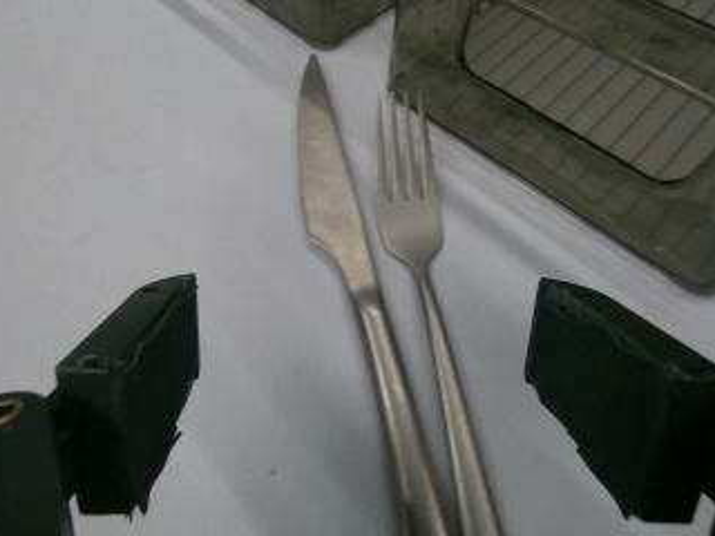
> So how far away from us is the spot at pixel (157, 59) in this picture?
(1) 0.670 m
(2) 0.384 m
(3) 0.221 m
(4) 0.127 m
(3)
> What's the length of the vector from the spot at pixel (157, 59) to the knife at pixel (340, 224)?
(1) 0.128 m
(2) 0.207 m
(1)
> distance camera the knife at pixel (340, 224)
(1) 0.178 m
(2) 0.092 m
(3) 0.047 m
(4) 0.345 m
(1)
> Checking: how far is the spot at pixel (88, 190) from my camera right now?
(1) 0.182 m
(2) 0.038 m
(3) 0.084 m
(1)
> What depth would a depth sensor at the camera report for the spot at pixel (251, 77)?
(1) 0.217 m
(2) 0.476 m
(1)
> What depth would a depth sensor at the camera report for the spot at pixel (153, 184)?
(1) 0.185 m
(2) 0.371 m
(1)
